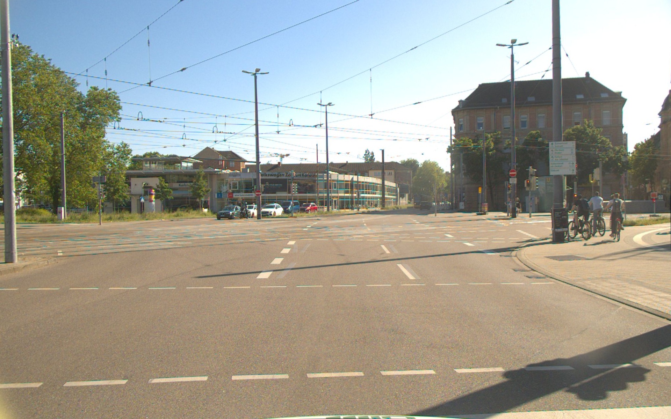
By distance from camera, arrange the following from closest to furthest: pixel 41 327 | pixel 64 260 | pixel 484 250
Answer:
pixel 41 327, pixel 64 260, pixel 484 250

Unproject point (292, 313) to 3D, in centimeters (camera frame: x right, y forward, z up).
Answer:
(-69, 807, -147)

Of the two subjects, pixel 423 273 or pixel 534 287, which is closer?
pixel 534 287

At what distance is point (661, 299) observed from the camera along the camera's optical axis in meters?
9.21

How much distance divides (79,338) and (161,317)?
1.32 metres

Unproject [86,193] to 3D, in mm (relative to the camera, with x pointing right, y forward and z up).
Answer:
(-34618, 76612, 1686)

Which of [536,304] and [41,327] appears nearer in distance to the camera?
[41,327]

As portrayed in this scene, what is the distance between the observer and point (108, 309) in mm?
8406

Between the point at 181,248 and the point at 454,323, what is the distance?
13.8m

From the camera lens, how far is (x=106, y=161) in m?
78.3

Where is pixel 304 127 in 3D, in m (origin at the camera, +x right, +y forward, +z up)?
(-2.06, 31.72, 4.18)

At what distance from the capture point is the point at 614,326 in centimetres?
730

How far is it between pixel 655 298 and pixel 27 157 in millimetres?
66042

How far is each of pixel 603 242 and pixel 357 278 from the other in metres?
11.9

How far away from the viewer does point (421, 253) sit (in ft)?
58.4

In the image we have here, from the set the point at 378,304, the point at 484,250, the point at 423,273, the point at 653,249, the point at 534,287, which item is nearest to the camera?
the point at 378,304

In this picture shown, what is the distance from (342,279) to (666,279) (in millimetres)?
6521

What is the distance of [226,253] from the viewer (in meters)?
17.6

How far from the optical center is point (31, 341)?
6459 millimetres

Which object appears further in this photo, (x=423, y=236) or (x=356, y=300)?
(x=423, y=236)

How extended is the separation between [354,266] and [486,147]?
67864 millimetres

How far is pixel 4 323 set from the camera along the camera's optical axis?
7373 millimetres

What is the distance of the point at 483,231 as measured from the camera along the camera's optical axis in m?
28.1
